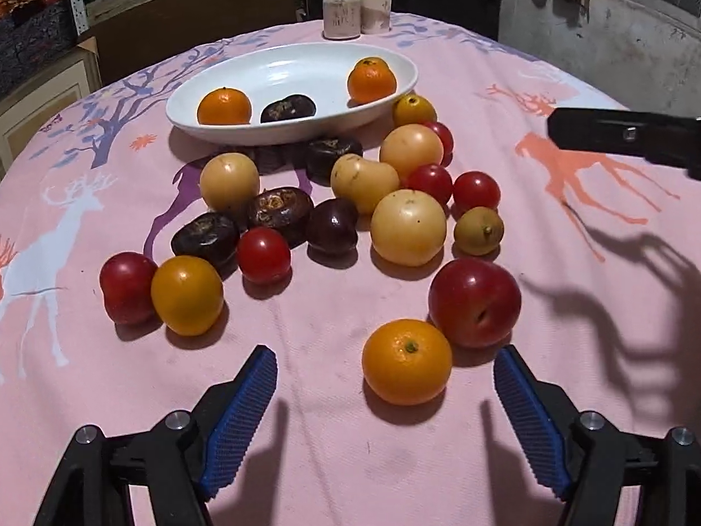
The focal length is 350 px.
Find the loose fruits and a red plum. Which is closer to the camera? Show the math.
Loose fruits: at (408, 228), depth ≈ 17.0 cm
Red plum: at (474, 301), depth ≈ 13.6 cm
Compare the depths: 13.6 < 17.0
Closer: red plum
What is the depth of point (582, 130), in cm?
11.8
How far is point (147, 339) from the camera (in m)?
0.15
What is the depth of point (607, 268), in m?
0.18
